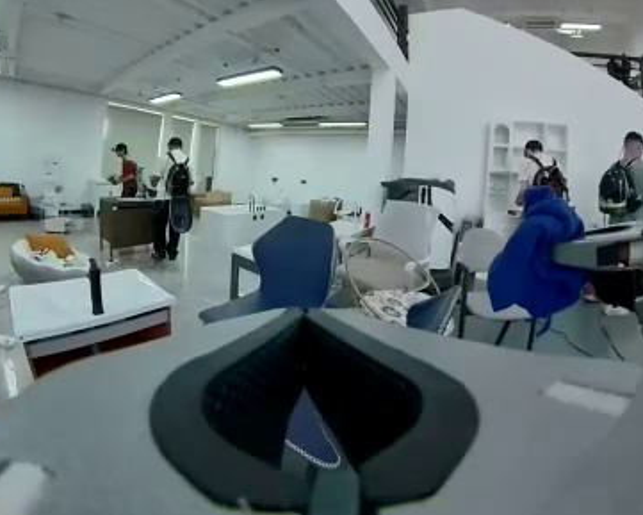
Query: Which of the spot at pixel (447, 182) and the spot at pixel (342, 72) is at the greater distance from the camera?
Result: the spot at pixel (342, 72)
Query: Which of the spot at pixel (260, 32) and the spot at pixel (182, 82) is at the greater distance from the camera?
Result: the spot at pixel (182, 82)
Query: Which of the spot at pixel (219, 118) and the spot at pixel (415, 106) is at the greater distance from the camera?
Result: the spot at pixel (219, 118)
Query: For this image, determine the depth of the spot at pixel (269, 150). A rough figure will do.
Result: 551 cm
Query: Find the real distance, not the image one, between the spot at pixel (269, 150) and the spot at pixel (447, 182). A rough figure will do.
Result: 423 cm
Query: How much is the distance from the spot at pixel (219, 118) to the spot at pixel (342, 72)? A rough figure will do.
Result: 298 cm
